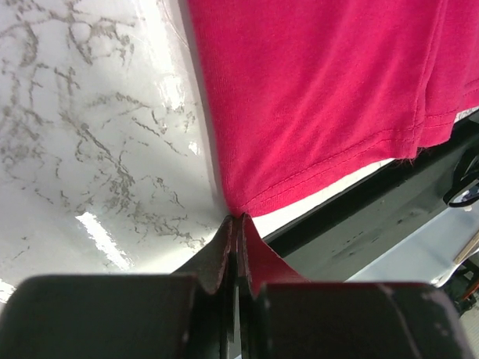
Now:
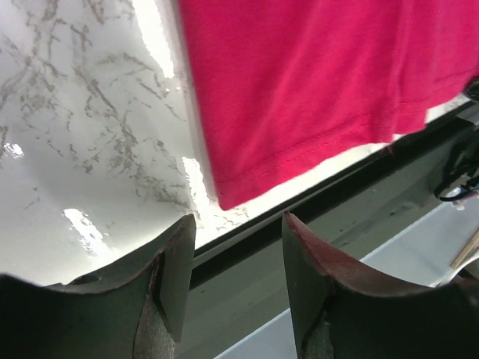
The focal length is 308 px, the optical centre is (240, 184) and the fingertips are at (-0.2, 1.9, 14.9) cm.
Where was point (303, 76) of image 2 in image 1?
[324, 95]
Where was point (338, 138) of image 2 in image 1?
[357, 155]
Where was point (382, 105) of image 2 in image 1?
[406, 120]
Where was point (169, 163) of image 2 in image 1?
[170, 197]
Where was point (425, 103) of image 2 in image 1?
[453, 115]
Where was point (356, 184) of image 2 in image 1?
[365, 195]
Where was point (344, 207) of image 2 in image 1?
[352, 219]
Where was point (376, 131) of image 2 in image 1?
[398, 146]
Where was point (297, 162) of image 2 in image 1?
[312, 182]
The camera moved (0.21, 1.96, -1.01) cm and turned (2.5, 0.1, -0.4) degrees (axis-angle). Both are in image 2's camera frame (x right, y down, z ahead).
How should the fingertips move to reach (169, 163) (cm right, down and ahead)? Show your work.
In image 1: (170, 197)
Lens distortion: small
Without the rotation = (170, 197) rotated by (-2.5, -0.1, 0.4) degrees = (169, 210)
Shift in y = 210 - 163 = 47 px
Pixels from centre = 210 - 184 = 26 px
Depth = (focal length × move down - pixels from centre × move ahead) / shift = (308 × 1.96 - 26 × (-1.01)) / 47 = (603.68 - (-26.26)) / 47 = 629.94 / 47 = 13.4 cm
Right of the camera = (x - centre x) × depth / focal length = (169 - 240) × 13.4 / 308 = -3.1 cm
Down from the camera = (y - centre y) × depth / focal length = (163 - 184) × 13.4 / 308 = -0.9 cm
From the fingertips = (right, down, depth) - fingertips = (-3.1, -0.9, 13.4) - (-0.2, 1.9, 14.9) = (-2.9, -2.8, -1.5) cm
Between the fingers? no
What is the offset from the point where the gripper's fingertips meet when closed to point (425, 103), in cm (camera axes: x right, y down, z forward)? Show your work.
In image 1: (453, 115)
Lens distortion: small
Without the rotation = (453, 115) rotated by (-2.5, -0.1, 0.4) degrees = (451, 131)
Shift in y = 131 - 103 = 28 px
Pixels from centre = 131 - 184 = -53 px
Depth = (focal length × move down - pixels from centre × move ahead) / shift = (308 × 1.96 - (-53) × (-1.01)) / 28 = (603.68 - 53.53) / 28 = 550.15 / 28 = 19.6 cm
Right of the camera ≈ 12.0 cm
Down from the camera ≈ -5.2 cm
From the fingertips = (right, down, depth) - fingertips = (12.0, -5.2, 19.6) - (-0.2, 1.9, 14.9) = (12.2, -7.1, 4.7) cm
Between the fingers? no
